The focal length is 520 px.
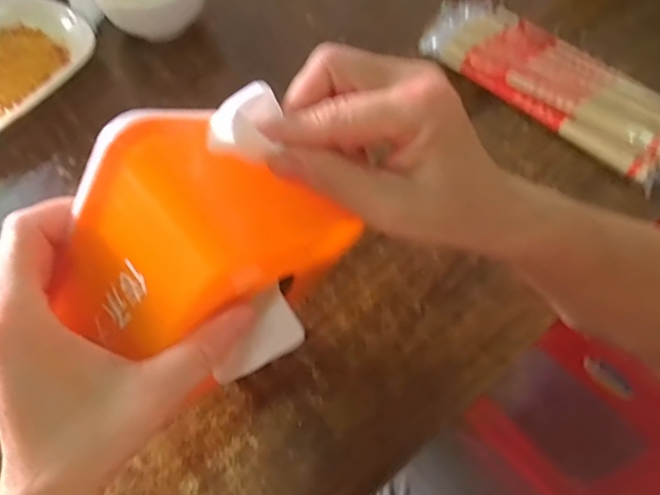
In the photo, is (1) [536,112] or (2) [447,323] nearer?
(2) [447,323]

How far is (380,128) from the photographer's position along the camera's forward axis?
21.0 centimetres

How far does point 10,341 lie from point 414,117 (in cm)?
17.4

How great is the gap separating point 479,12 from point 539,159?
0.16 metres

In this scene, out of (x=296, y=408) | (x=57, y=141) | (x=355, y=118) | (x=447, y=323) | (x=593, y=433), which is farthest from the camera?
(x=593, y=433)

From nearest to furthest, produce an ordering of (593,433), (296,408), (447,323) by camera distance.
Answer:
(296,408)
(447,323)
(593,433)

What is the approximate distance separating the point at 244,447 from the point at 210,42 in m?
0.37

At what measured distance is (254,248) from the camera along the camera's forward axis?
0.22 m

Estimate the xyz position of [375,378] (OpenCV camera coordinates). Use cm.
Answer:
(2.7, 8.2, 33.0)

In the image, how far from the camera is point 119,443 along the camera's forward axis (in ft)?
0.64

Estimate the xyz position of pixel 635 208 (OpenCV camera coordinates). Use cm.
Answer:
(22.9, -3.0, 41.4)

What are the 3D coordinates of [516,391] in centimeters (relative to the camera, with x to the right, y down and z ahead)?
(33.9, 26.3, 98.6)

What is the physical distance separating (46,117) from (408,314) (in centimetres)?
35.1

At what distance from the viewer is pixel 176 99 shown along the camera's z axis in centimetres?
45.8

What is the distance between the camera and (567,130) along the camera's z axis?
430 millimetres

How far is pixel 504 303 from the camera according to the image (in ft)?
1.16

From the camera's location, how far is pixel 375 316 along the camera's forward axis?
0.35 metres

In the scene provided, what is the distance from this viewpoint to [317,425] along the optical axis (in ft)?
1.03

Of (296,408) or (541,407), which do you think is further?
(541,407)

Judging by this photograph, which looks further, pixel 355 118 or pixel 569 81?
pixel 569 81

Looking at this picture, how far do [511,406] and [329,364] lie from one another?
2.535ft

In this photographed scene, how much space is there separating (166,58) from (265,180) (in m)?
0.33

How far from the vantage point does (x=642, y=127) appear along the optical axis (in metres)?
0.42
